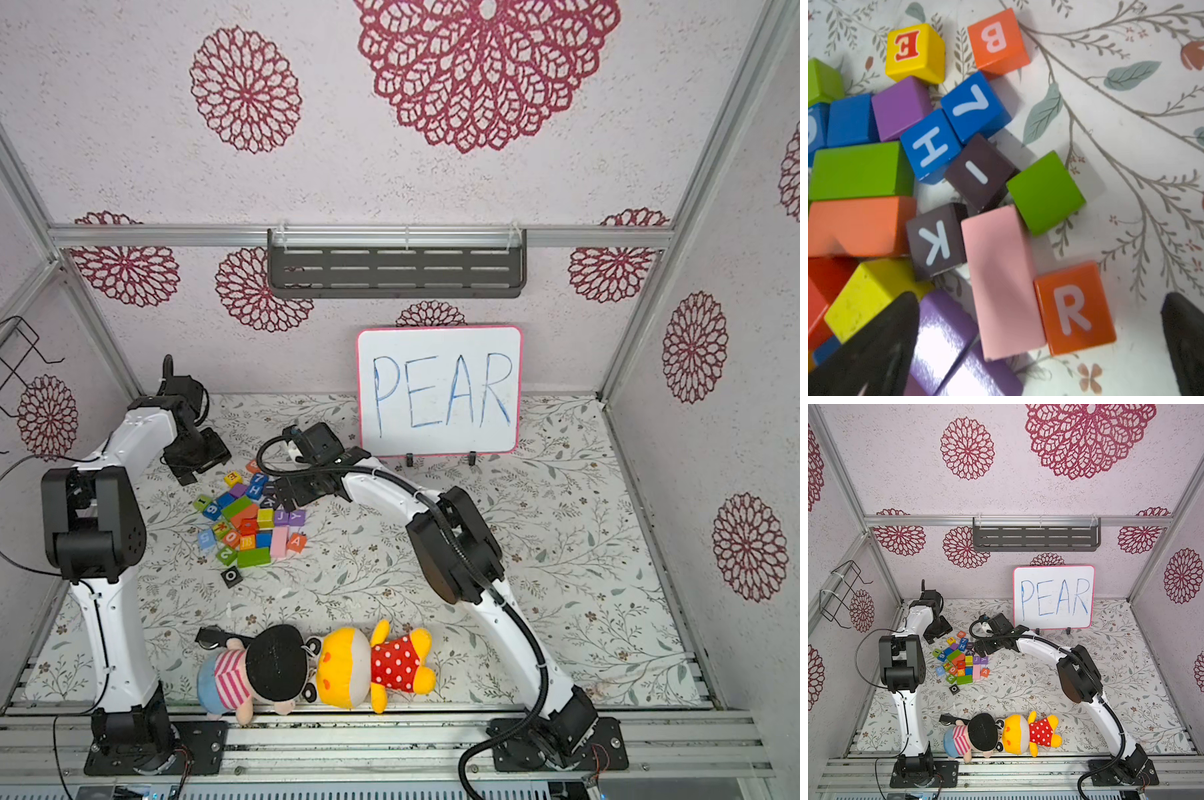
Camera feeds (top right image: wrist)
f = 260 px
fingertips to the pink bar at (1001,280) along approach axis:
2.2 centimeters.
left or right the pink bar at (1001,280):
Left.
